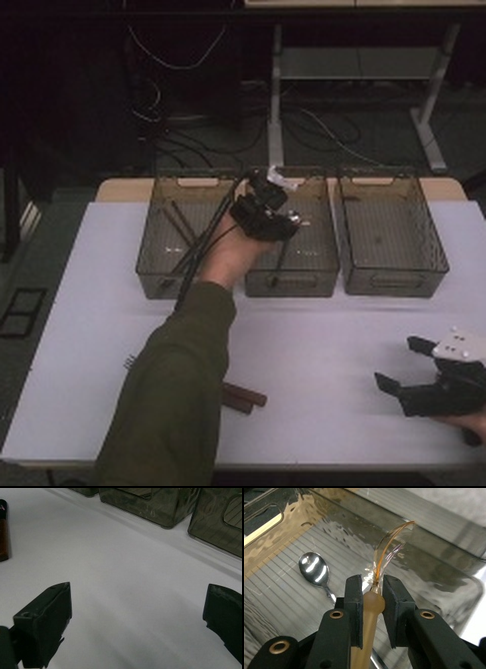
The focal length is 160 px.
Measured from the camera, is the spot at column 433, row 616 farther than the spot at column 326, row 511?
No.

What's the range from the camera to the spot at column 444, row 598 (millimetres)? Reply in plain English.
The range from the camera to the spot at column 444, row 598 is 188 millimeters.

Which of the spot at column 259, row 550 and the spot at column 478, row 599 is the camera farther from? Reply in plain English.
Of the pair the spot at column 259, row 550 and the spot at column 478, row 599, the one farther out is the spot at column 259, row 550.

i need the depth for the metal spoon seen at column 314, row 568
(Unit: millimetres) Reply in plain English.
Measured from the camera, the metal spoon seen at column 314, row 568 is 210 millimeters away.

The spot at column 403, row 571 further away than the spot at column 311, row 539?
No.

